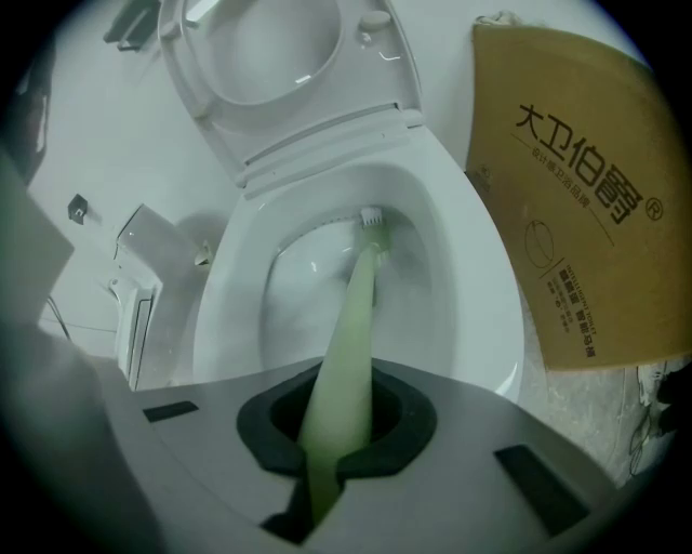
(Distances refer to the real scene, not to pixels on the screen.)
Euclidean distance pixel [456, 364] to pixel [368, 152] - 25.6 centimeters
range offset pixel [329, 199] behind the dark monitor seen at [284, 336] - not found
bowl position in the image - [476, 293]
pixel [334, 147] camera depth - 21.0 centimeters
